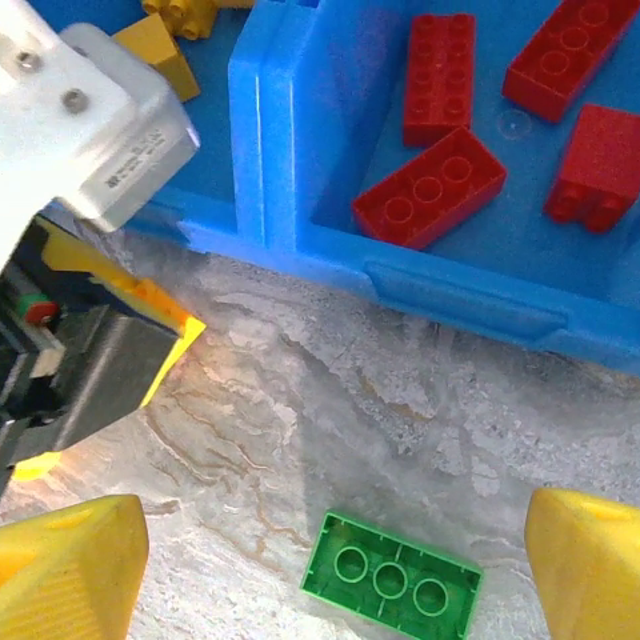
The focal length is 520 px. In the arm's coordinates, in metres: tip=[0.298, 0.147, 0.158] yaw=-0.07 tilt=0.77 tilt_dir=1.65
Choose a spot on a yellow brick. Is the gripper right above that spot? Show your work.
Yellow brick: at (147, 39)
Going straight down, the gripper lands at: (385, 500)
Error right in the picture: about -0.107 m
Error up in the picture: about 0.228 m
Picture right, in the arm's axes = (cos(yaw), sin(yaw)) = (cos(-0.07), sin(-0.07)) = (0.998, -0.070)
Picture up, in the arm's axes = (-sin(yaw), cos(yaw)) = (0.070, 0.998)
Move = error right * picture right + error up * picture up = -0.107 * (0.998, -0.070) + 0.228 * (0.070, 0.998) = (-0.091, 0.235) m
Target = tip + move = (0.298, 0.147) + (-0.091, 0.235) = (0.207, 0.382) m
Length of the move = sqrt((-0.091)^2 + 0.235^2) = 0.252 m
Lined up (within 0.02 m)? 0.252 >= 0.02, so no
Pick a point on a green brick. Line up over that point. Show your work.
Green brick: at (402, 586)
Going straight down, the gripper lands at: (385, 500)
Error right in the picture: about 0.005 m
Error up in the picture: about -0.032 m
Picture right, in the arm's axes = (cos(yaw), sin(yaw)) = (cos(-0.07), sin(-0.07)) = (0.998, -0.070)
Picture up, in the arm's axes = (-sin(yaw), cos(yaw)) = (0.070, 0.998)
Move = error right * picture right + error up * picture up = 0.005 * (0.998, -0.070) + (-0.032) * (0.070, 0.998) = (0.003, -0.032) m
Target = tip + move = (0.298, 0.147) + (0.003, -0.032) = (0.301, 0.115) m
Length of the move = sqrt(0.003^2 + (-0.032)^2) = 0.032 m
Already lined up (within 0.02 m)? 0.032 >= 0.02, so no
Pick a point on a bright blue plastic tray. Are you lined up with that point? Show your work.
Bright blue plastic tray: at (603, 279)
Going straight down, the gripper lands at: (385, 500)
Error right in the picture: about 0.104 m
Error up in the picture: about 0.092 m
Picture right, in the arm's axes = (cos(yaw), sin(yaw)) = (cos(-0.07), sin(-0.07)) = (0.998, -0.070)
Picture up, in the arm's axes = (-sin(yaw), cos(yaw)) = (0.070, 0.998)
Move = error right * picture right + error up * picture up = 0.104 * (0.998, -0.070) + 0.092 * (0.070, 0.998) = (0.110, 0.085) m
Target = tip + move = (0.298, 0.147) + (0.110, 0.085) = (0.408, 0.232) m
Length of the move = sqrt(0.110^2 + 0.085^2) = 0.139 m
Lined up (within 0.02 m)? 0.139 >= 0.02, so no
